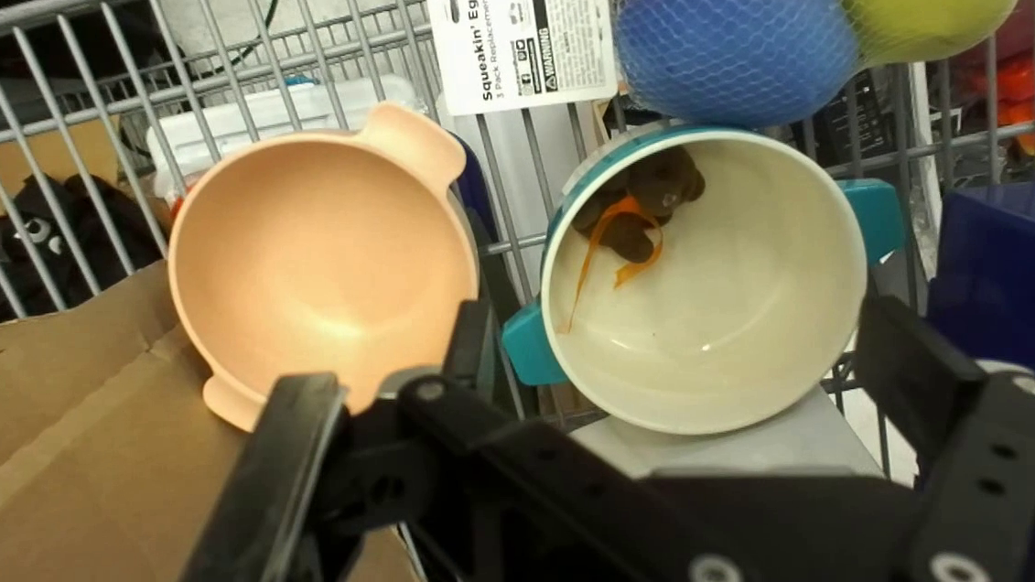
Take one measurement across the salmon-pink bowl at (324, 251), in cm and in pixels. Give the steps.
True size: about 12.1 cm
Edge pixels: (180, 316), (468, 227)
Size in pixels = sqrt((468 - 180)^2 + (316 - 227)^2) = 301 px
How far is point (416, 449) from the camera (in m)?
0.111
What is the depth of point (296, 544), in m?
0.082
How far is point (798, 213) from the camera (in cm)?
28.2
